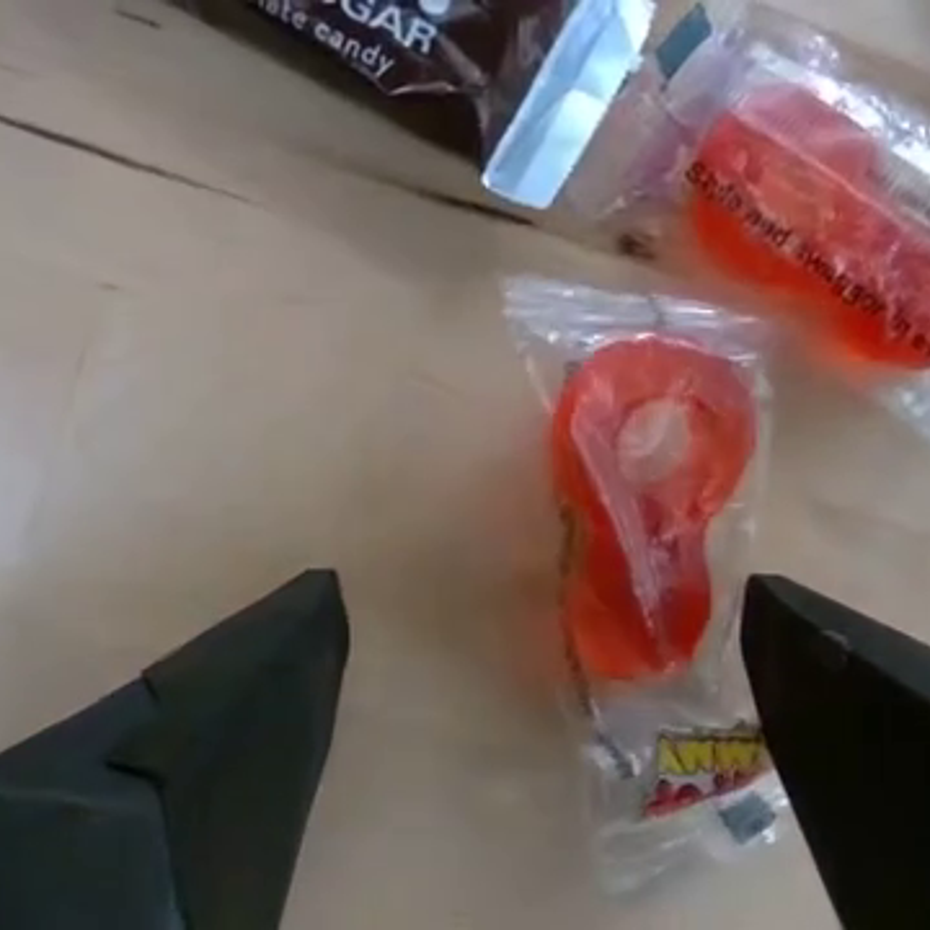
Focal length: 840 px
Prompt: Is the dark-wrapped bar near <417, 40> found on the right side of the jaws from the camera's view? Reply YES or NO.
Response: NO

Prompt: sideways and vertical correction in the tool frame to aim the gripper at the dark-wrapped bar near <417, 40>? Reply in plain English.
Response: The alignment correction needed for the dark-wrapped bar near <417, 40> in the end effector's frame is 17mm left and 69mm up.

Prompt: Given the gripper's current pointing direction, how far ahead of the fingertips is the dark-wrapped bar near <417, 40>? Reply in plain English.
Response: Ignoring sideways offset, the dark-wrapped bar near <417, 40> is ahead of the fingertips along the gripper's axis by 10mm.

